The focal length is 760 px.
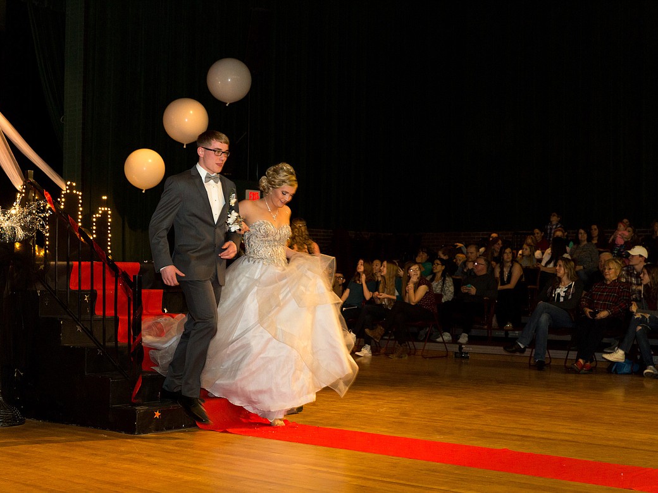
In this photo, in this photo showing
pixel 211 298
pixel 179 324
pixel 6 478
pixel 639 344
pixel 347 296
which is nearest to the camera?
pixel 6 478

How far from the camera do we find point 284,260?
4855 millimetres

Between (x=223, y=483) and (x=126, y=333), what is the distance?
85.5 inches

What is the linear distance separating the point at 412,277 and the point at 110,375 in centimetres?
512

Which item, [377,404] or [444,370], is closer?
[377,404]

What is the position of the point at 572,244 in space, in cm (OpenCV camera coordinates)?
(346, -3, 1069)

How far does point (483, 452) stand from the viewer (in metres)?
3.87

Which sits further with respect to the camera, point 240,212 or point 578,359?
point 578,359

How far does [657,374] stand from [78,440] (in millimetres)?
5501

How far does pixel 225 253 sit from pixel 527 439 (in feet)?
6.56

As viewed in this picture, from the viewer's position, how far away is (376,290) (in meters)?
10.1

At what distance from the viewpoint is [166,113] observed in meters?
9.69

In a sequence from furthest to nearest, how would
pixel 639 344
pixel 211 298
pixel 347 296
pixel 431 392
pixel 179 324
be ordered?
pixel 347 296, pixel 639 344, pixel 431 392, pixel 179 324, pixel 211 298

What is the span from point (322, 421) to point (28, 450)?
1.75 m

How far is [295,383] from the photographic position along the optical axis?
4443 mm

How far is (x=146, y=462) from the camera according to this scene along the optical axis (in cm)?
362

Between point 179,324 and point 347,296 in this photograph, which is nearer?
point 179,324

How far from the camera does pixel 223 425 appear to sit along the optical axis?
453 centimetres

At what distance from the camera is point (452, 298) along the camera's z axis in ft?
32.1

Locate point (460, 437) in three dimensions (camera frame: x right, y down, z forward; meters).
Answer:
(0.76, 1.09, 4.32)

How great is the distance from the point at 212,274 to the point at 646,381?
4.75 meters

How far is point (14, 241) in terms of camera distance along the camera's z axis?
15.8 ft

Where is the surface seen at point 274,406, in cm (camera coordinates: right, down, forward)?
(-31, 92, 438)
